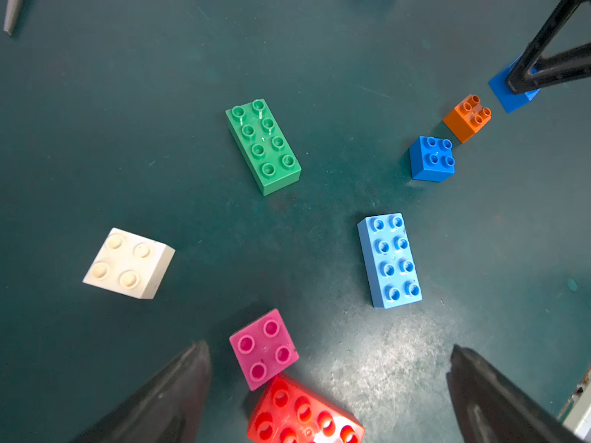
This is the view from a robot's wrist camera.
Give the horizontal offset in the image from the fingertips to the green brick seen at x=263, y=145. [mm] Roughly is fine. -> Left: 48 millimetres
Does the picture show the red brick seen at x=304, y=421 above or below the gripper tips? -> Below
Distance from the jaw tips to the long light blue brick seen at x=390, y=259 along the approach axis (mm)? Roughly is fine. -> 91 millimetres
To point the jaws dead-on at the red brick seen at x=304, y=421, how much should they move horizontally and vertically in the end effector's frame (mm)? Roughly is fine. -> Left: 15 millimetres, then down: 69 millimetres
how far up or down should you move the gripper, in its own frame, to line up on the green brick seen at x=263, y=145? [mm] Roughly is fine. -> Up: 51 millimetres
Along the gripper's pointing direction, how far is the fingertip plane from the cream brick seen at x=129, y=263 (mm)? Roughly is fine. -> 58 millimetres
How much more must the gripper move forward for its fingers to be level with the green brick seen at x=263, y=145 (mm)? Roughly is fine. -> 123 millimetres
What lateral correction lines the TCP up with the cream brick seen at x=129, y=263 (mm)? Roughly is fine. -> Left: 116 millimetres
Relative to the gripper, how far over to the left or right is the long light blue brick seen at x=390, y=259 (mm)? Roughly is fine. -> Right: 44 millimetres
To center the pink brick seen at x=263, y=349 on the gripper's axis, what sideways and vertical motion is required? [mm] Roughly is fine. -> Left: 40 millimetres, then down: 43 millimetres
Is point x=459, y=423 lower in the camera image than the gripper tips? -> Yes
